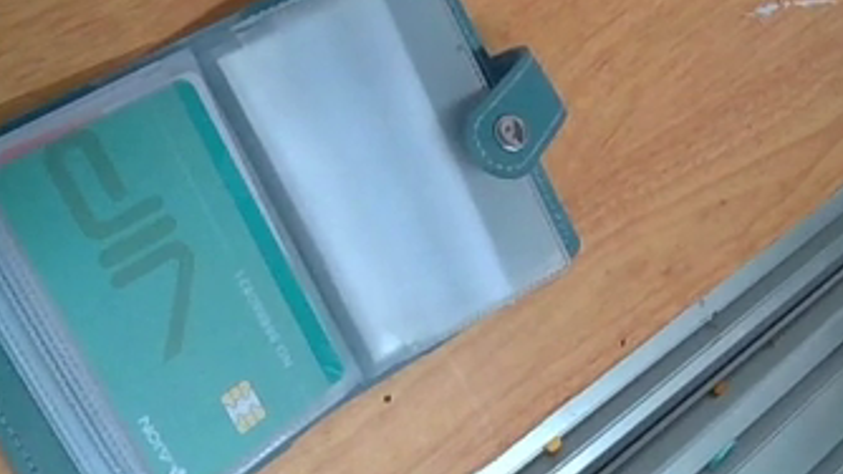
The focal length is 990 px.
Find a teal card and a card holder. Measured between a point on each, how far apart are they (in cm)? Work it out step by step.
Teal card: at (137, 223), depth ≈ 22.7 cm
Card holder: at (155, 273), depth ≈ 22.7 cm
Offset in the image plane ≈ 1.2 cm
Depth offset = 22.7 - 22.7 = 0.0 cm
Distance = √(offset in the image plane² + depth offset²) = √(1.2² + 0.0²) = 1.2 cm
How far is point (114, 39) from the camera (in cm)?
24.2
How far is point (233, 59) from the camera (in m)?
0.25
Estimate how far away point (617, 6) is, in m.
0.32
